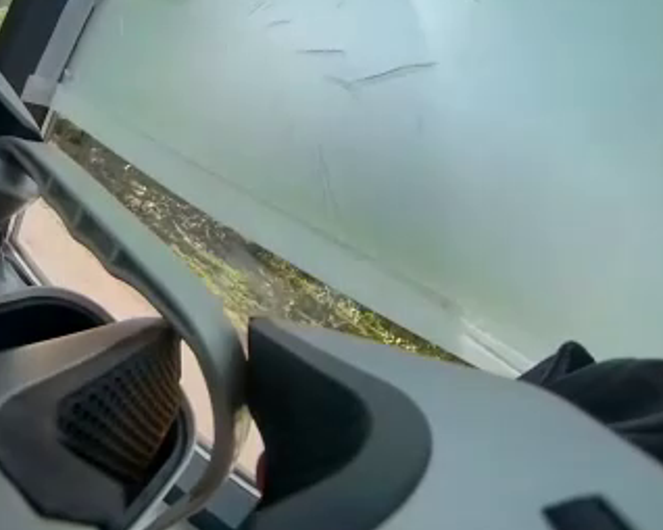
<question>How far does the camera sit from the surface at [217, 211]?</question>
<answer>Roughly 35.5 cm.</answer>
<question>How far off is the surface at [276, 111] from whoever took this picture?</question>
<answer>Roughly 32.3 cm.</answer>
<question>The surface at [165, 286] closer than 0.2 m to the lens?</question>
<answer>Yes.</answer>
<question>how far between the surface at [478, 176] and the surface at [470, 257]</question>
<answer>Roughly 8.1 cm.</answer>
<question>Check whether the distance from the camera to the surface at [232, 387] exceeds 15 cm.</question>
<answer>No.</answer>
